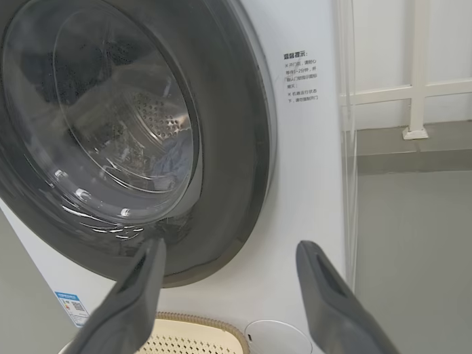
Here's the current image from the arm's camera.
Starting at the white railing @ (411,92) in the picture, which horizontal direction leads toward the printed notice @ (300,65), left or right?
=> left
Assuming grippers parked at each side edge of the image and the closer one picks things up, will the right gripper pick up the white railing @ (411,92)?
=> yes
